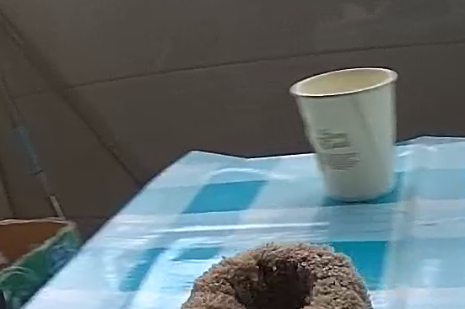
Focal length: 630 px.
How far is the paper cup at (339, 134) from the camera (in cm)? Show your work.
Actual size ~ 6.4 cm
Edges: (306, 134), (395, 134)
Size in pixels = 395 - 306 = 89 px
Distance = focal length * actual size / size in pixels = 630 * 6.4 / 89 = 45.3 cm
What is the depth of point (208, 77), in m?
1.147
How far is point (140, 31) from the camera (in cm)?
115.2
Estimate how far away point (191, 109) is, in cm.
118.8
